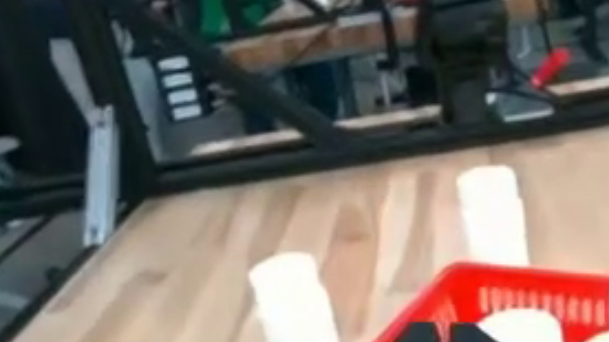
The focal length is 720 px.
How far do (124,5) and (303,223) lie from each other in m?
0.296

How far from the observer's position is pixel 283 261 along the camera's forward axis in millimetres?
408

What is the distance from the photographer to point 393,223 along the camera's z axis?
0.596 metres

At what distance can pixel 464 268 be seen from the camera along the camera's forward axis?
375 millimetres

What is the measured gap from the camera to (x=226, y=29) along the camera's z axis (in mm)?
2064

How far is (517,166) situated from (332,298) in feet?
0.830

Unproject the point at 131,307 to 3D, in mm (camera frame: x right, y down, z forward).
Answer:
(-130, 105, 559)

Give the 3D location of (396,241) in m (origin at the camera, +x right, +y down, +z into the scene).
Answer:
(0.073, 0.056, 0.561)

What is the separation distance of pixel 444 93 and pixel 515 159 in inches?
4.24

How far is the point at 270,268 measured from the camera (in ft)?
1.322

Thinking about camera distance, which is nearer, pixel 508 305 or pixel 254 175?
pixel 508 305

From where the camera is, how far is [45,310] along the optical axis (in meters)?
0.593

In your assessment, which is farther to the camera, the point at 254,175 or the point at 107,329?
the point at 254,175

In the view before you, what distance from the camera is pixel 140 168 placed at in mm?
802

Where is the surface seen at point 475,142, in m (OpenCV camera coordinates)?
(0.176, -0.029, 0.729)

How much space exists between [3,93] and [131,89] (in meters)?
2.814

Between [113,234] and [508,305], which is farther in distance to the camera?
[113,234]

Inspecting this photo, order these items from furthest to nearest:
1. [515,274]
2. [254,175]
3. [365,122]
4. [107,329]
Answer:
[365,122]
[254,175]
[107,329]
[515,274]

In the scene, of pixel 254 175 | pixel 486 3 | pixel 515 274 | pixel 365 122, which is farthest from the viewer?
pixel 365 122

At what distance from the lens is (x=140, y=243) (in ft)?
2.249

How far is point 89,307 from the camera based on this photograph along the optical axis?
577 millimetres

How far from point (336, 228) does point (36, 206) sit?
401mm

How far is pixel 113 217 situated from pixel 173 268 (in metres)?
0.173
